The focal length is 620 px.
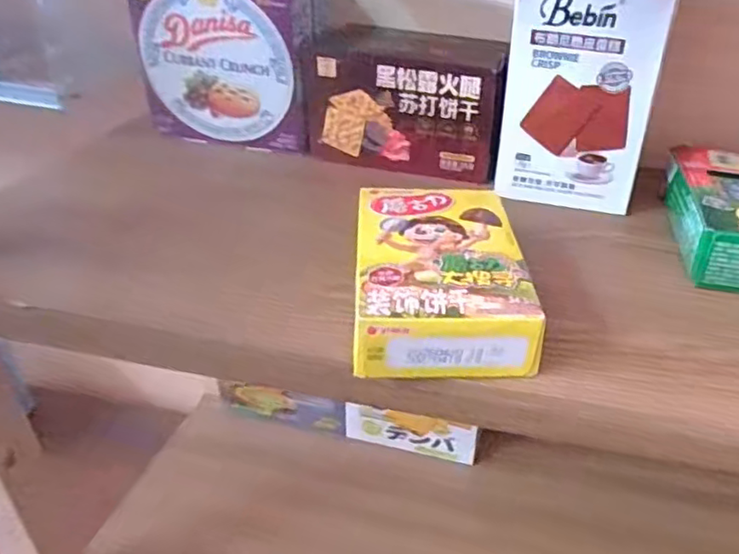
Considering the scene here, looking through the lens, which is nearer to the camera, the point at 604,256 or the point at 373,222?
the point at 373,222

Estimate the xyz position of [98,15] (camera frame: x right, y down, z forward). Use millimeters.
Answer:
(-201, -198, 502)

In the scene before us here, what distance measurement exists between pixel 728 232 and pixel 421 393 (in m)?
0.198

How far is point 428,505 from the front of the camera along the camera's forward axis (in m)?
0.750

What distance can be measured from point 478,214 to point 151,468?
49.4 centimetres

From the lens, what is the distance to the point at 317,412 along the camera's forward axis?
0.717m

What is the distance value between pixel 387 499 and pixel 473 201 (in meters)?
0.508

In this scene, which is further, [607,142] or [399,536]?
[399,536]

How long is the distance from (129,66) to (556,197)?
36.0 cm

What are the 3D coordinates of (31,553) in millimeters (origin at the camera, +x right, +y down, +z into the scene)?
(-253, 212, 532)

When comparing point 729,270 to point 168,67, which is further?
point 168,67

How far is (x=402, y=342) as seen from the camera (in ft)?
0.912

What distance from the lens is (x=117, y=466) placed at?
64.3 centimetres

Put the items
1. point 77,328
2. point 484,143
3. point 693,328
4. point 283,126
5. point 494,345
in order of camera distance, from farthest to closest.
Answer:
point 283,126
point 484,143
point 77,328
point 693,328
point 494,345

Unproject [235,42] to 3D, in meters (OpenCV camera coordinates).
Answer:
(-0.095, -0.172, 0.469)

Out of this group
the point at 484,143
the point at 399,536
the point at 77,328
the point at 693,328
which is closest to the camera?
the point at 693,328

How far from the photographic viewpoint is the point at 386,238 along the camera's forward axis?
329 millimetres

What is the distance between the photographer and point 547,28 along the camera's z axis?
37.5 cm

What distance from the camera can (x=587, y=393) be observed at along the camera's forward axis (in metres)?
0.287

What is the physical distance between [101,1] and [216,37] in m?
0.100

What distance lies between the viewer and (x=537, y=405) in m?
0.283

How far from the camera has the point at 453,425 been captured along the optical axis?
648 mm

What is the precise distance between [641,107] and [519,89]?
0.267 feet
